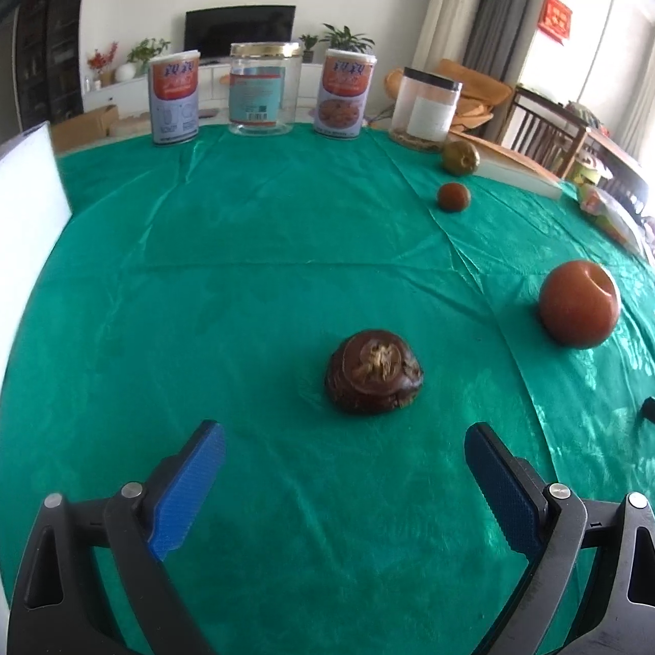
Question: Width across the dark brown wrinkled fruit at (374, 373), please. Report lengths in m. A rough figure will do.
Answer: 0.04 metres.

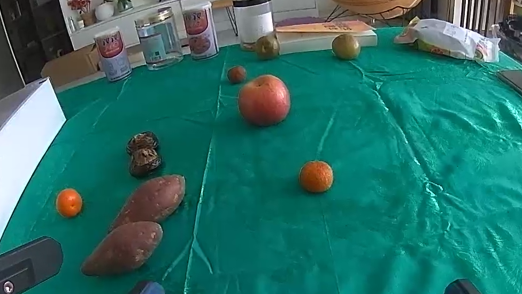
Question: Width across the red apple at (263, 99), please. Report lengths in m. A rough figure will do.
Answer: 0.07 metres.

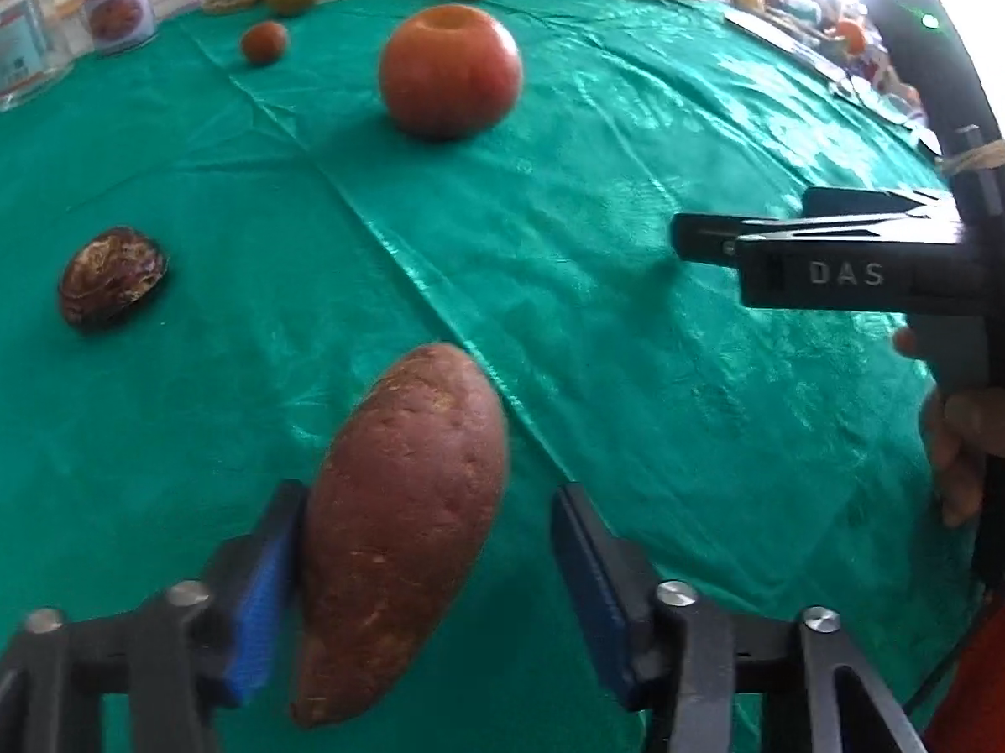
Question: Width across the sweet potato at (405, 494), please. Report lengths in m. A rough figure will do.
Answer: 0.04 metres.

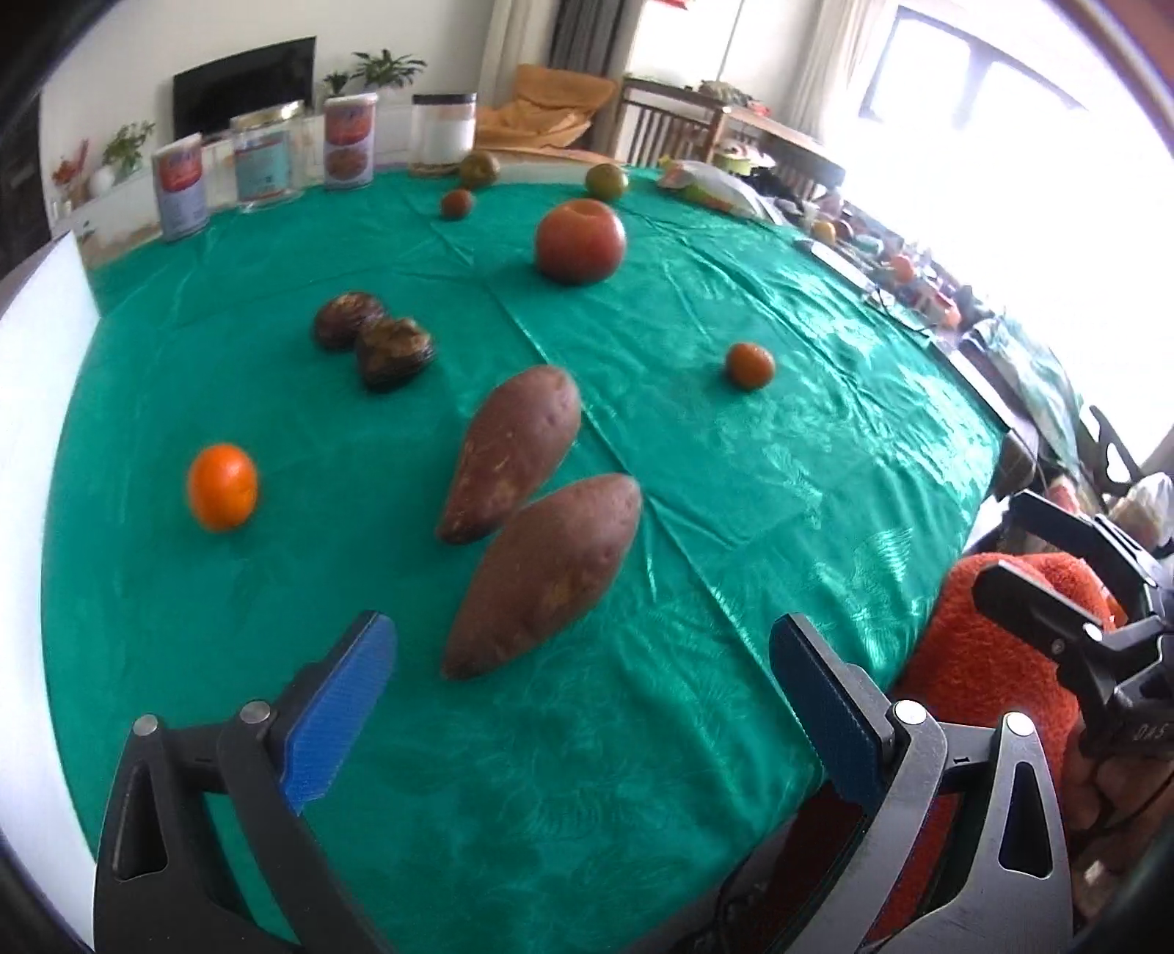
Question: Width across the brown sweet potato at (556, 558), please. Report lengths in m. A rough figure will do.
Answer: 0.04 metres.

